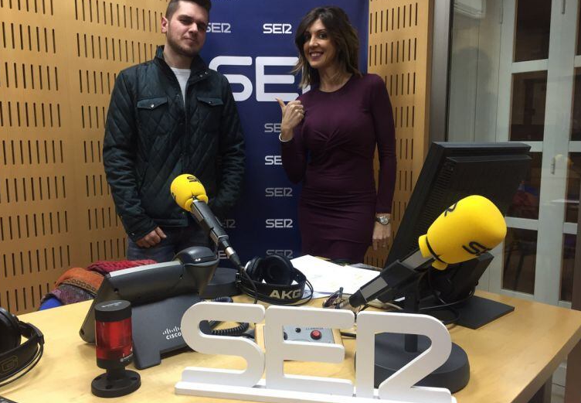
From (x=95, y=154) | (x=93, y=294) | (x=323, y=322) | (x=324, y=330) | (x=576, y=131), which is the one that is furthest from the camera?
(x=95, y=154)

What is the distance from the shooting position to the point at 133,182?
8.41ft

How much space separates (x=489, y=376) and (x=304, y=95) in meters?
1.99

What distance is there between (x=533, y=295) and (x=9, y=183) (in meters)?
2.85

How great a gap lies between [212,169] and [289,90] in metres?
0.69

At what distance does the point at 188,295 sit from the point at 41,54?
2.02m

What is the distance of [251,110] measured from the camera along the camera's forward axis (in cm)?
298

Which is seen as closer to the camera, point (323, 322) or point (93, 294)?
point (323, 322)

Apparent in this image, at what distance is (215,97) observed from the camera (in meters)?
2.72

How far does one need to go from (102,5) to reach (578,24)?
251cm

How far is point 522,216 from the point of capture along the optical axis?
8.59ft

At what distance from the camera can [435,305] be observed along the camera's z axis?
4.51 feet

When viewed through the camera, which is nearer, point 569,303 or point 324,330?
point 324,330

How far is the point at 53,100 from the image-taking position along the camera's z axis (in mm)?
2627

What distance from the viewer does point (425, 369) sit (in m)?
0.90

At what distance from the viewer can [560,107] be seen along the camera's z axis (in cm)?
242

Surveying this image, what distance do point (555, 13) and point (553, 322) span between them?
1768 millimetres

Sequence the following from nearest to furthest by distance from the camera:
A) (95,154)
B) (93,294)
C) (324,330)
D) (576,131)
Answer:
1. (324,330)
2. (93,294)
3. (576,131)
4. (95,154)

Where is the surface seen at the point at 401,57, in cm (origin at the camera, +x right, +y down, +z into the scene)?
(66, -86, 289)

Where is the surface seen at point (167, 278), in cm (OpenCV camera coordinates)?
(-28, 18, 112)

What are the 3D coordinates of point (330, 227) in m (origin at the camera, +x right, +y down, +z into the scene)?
(0.21, 0.14, 2.56)

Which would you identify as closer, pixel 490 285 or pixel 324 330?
pixel 324 330

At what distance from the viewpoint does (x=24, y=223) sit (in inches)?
101
